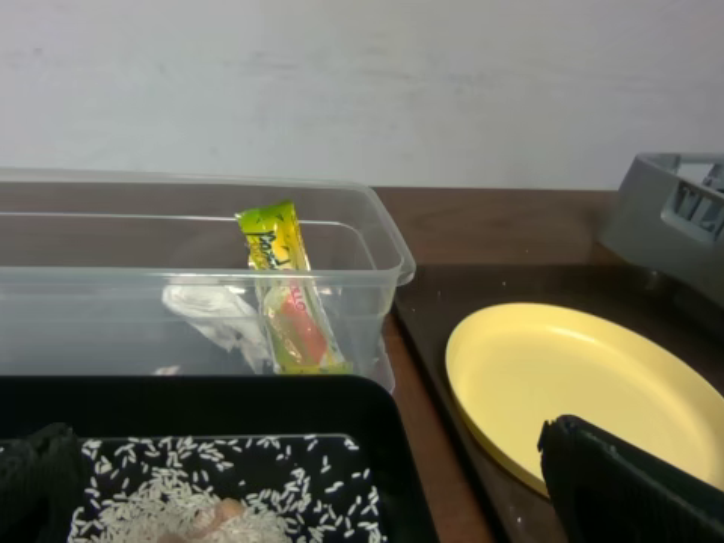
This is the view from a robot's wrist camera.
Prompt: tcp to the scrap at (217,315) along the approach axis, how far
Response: 16.0 cm

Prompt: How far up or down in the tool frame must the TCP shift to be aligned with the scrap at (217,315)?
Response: down by 6.8 cm

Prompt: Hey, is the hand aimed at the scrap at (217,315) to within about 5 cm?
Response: no

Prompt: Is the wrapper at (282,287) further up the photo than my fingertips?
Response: yes

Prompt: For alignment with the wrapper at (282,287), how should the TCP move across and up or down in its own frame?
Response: left by 1.3 cm, down by 5.1 cm

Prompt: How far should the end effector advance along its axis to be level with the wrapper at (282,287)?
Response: 16.1 cm

